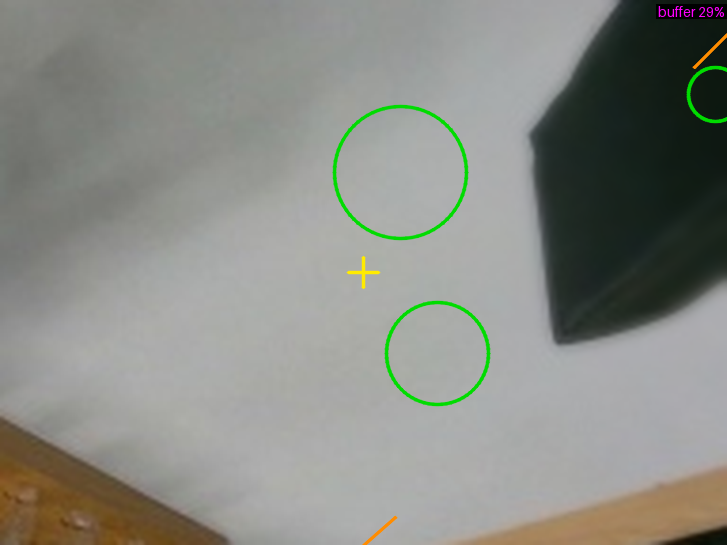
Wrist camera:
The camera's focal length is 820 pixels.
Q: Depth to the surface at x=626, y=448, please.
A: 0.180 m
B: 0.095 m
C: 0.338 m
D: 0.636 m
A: C
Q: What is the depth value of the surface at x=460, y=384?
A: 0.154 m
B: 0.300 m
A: B
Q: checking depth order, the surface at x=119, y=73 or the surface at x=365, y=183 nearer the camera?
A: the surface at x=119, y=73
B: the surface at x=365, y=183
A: A
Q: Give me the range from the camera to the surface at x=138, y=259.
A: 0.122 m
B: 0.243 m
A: B
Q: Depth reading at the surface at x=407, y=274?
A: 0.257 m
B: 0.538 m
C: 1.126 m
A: A
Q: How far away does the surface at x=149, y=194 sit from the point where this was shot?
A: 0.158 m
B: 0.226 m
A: B
